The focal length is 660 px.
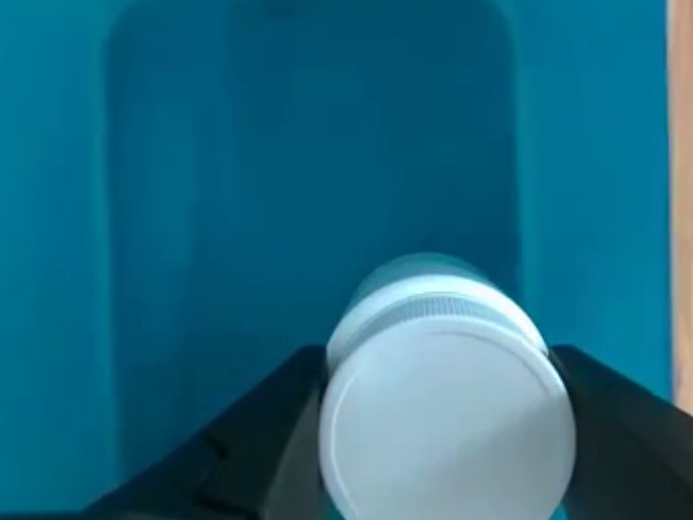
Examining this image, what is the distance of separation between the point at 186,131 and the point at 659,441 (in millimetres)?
138

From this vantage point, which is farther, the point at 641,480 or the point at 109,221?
the point at 109,221

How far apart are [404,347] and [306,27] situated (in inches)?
4.41

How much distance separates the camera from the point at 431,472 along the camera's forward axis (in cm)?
8.8

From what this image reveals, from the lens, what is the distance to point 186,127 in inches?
6.82

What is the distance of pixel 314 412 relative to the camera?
3.40 inches

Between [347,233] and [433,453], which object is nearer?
[433,453]

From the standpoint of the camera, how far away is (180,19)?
0.173m

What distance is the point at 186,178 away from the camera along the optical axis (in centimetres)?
17.3

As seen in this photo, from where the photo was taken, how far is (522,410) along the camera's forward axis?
87 millimetres

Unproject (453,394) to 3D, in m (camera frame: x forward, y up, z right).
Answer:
(0.087, -0.018, 0.014)

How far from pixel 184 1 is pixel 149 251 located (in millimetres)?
64

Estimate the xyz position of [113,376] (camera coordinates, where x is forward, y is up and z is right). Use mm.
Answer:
(175, -30, -60)

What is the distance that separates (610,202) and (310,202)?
0.078 meters

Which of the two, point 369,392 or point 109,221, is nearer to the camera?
point 369,392

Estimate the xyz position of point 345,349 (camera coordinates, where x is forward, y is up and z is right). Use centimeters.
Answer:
(9.3, -1.2, 0.0)

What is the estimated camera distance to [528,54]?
0.170 meters

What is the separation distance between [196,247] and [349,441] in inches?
3.82

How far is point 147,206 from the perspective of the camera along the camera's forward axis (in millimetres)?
174

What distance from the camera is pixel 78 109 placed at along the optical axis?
0.172 metres

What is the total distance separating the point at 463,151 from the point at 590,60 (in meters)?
0.041
